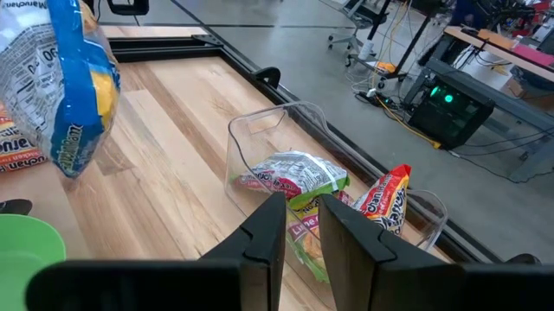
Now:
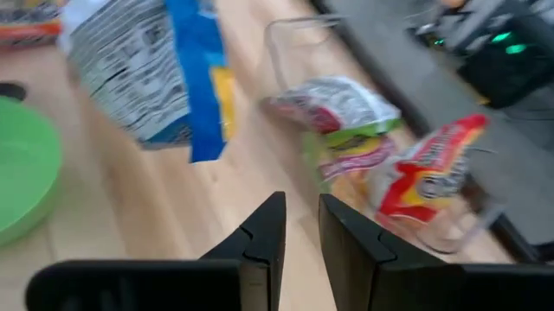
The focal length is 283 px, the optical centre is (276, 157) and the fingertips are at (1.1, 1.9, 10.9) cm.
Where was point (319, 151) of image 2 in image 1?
[287, 215]
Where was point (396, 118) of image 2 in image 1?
[346, 177]
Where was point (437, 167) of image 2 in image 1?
[380, 211]
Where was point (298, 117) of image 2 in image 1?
[265, 189]
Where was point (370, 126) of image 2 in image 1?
[326, 187]
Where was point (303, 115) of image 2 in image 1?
[269, 186]
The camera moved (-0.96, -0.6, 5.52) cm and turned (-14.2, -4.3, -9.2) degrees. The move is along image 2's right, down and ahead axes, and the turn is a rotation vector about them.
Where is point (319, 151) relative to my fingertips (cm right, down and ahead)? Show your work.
Match in image 1: (287, 215)
Lens distortion: small
With the camera's turn undone = (287, 215) rotated by (14.2, 4.3, 9.2) degrees = (304, 147)
Disparity in x = 304 - 319 = -15 px
Pixels from centre = 304 - 276 = 28 px
Depth = (focal length * move right - pixels from centre * move ahead) / disparity = (283 * (-0.96) - 28 * 5.52) / (-15) = (-271.68 - 154.56) / (-15) = -426.24 / (-15) = 28.4 cm
Right of the camera = (x - centre x) * depth / focal length = (319 - 276) * 28.4 / 283 = 4.3 cm
Down from the camera = (y - centre y) * depth / focal length = (151 - 157) * 28.4 / 283 = -0.6 cm
Offset = (right, down, depth) - fingertips = (4.3, -0.6, 28.4) - (1.1, 1.9, 10.9) = (3.2, -2.5, 17.5) cm
Is that point where the fingertips would close? no
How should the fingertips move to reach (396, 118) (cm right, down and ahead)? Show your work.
Match in image 1: (346, 177)
Lens distortion: small
With the camera's turn undone = (346, 177) rotated by (14.2, 4.3, 9.2) degrees = (371, 119)
Disparity in x = 371 - 396 = -25 px
Pixels from centre = 371 - 276 = 95 px
Depth = (focal length * move right - pixels from centre * move ahead) / disparity = (283 * (-0.96) - 95 * 5.52) / (-25) = (-271.68 - 524.4) / (-25) = -796.08 / (-25) = 31.8 cm
Right of the camera = (x - centre x) * depth / focal length = (396 - 276) * 31.8 / 283 = 13.5 cm
Down from the camera = (y - centre y) * depth / focal length = (118 - 157) * 31.8 / 283 = -4.4 cm
Offset = (right, down, depth) - fingertips = (13.5, -4.4, 31.8) - (1.1, 1.9, 10.9) = (12.4, -6.3, 20.9) cm
Is that point where the fingertips would close? no
